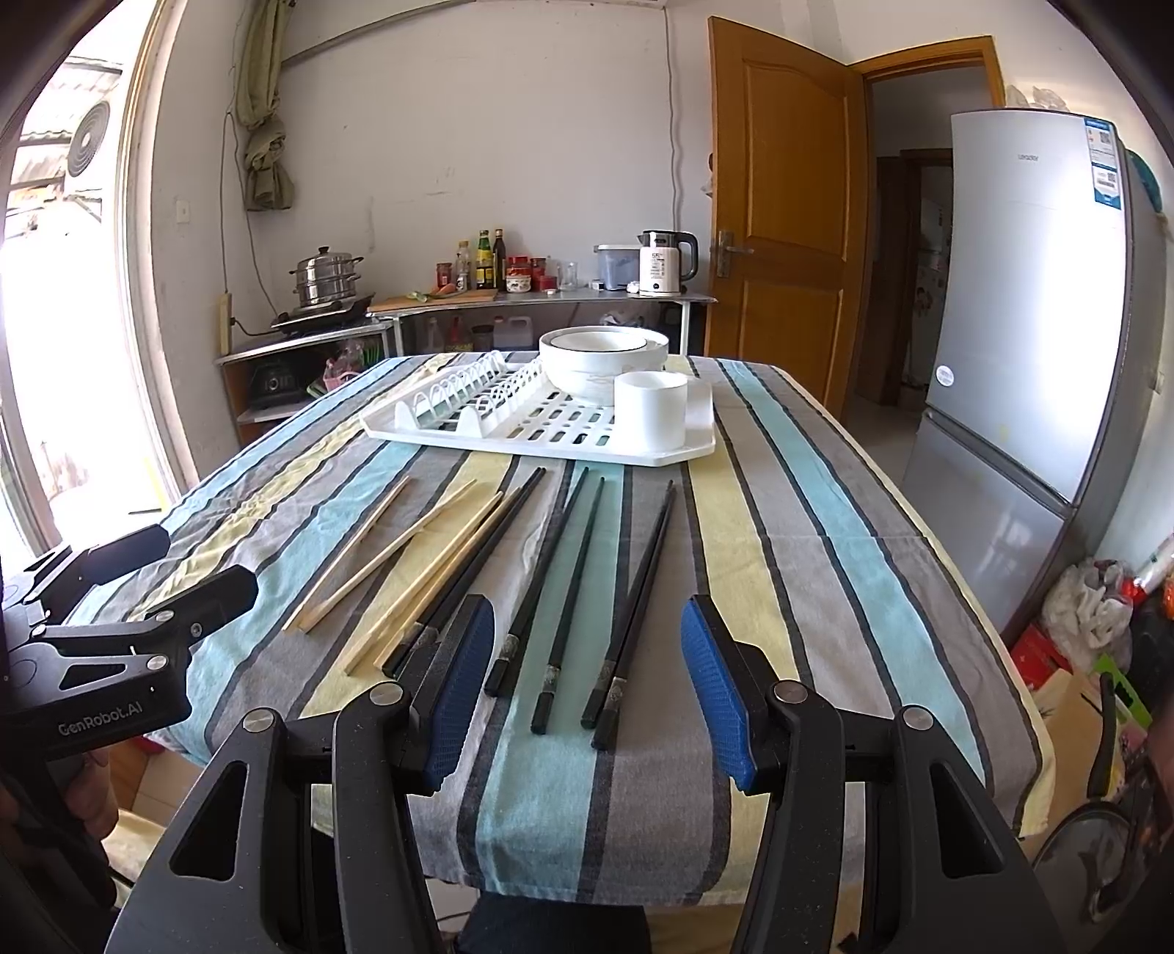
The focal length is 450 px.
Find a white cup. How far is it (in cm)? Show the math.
Position in the image: (650, 398)
Opposite edges: (615, 411), (685, 411)
Apparent size = 685 - 615 = 70 px
Physical size ≈ 6.4 cm
Distance = focal length * physical size / apparent size = 450 * 6.4 / 70 = 41.1 cm
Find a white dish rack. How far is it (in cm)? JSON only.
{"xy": [470, 392], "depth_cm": 56.8}
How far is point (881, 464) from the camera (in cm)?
198.4
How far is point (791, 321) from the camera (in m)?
1.638
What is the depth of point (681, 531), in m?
0.322
